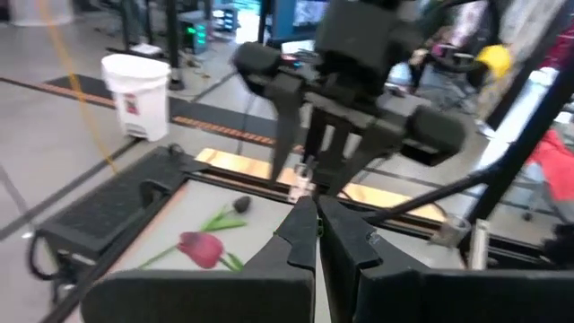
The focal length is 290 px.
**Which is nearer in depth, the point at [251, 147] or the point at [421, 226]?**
When the point at [251, 147] and the point at [421, 226] are compared by distance to the camera, the closer is the point at [421, 226].

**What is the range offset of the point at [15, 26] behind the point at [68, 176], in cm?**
Relative to the point at [68, 176], the point at [15, 26] is further back by 243 cm.

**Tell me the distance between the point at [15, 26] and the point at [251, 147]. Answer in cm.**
From the point at [15, 26] to the point at [251, 147] it is 467 cm.

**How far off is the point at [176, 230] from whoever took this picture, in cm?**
Looking through the camera, the point at [176, 230] is about 63 cm away.

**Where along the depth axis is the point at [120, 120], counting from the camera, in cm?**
Relative to the camera, the point at [120, 120] sits at a depth of 239 cm.

